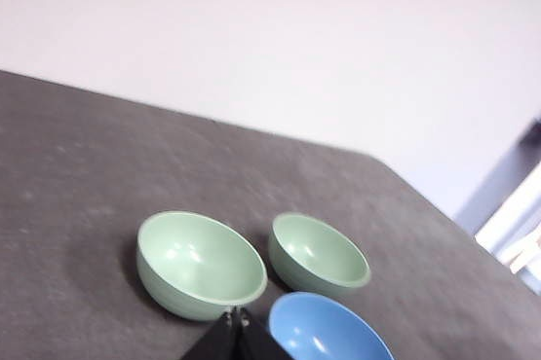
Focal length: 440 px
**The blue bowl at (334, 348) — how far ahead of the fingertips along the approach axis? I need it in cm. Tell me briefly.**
I'd say 28.5 centimeters.

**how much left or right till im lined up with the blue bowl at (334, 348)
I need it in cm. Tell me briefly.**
From here, 10.5 centimeters to the right.

